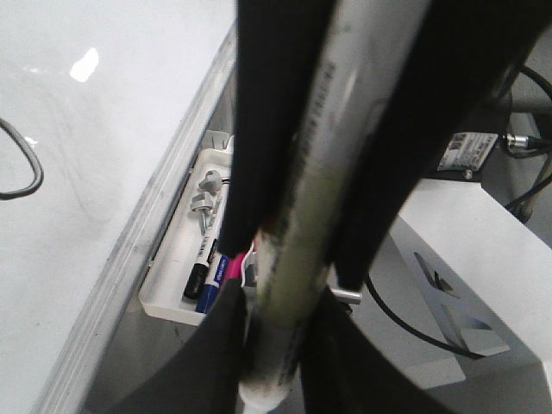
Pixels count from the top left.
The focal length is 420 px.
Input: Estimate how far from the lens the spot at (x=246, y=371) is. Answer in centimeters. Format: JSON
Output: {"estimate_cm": 9.8}
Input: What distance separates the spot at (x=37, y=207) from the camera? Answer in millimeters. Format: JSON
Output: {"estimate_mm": 217}
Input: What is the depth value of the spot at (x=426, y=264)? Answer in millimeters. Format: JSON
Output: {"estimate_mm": 431}
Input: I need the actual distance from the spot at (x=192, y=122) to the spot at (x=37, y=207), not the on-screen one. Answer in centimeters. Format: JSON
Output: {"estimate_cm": 13.4}
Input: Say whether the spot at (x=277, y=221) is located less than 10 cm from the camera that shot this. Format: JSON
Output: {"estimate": true}
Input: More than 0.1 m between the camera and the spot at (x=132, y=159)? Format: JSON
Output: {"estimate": true}
